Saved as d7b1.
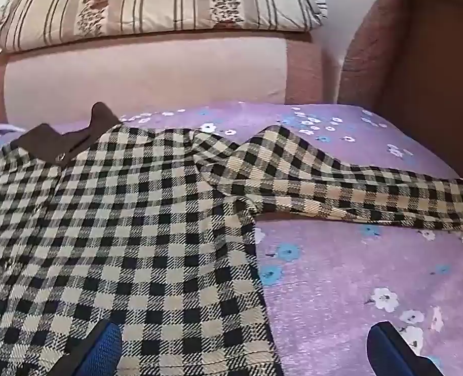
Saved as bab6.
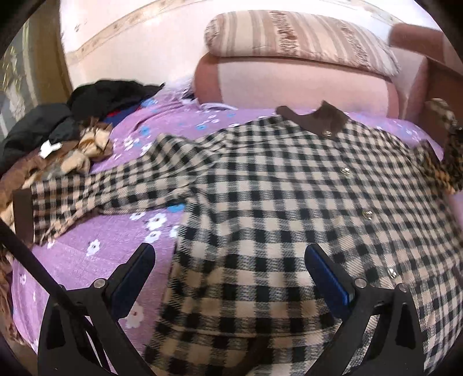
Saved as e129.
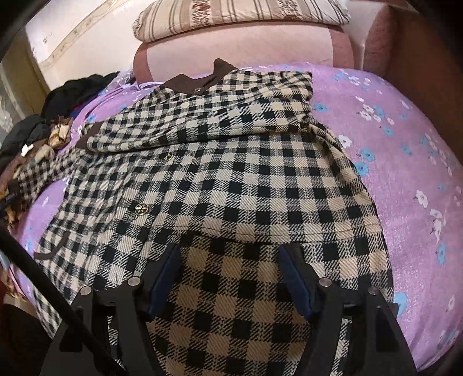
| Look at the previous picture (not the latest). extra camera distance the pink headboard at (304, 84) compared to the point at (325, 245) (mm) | 302 |
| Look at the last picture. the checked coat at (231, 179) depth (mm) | 175 |
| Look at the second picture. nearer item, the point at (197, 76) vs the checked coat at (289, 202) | checked coat at (289, 202) |
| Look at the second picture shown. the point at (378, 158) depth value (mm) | 258 |
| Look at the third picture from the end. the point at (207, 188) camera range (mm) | 329 |
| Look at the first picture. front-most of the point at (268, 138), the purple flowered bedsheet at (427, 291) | purple flowered bedsheet at (427, 291) |
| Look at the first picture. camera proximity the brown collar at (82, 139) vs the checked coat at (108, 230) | checked coat |
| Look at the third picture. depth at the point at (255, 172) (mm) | 180 |
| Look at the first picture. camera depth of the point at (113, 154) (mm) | 392 |
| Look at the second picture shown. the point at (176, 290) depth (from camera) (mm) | 144 |
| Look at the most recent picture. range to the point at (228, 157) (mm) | 199 |
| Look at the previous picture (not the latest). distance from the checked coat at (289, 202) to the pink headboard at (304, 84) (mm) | 477 |
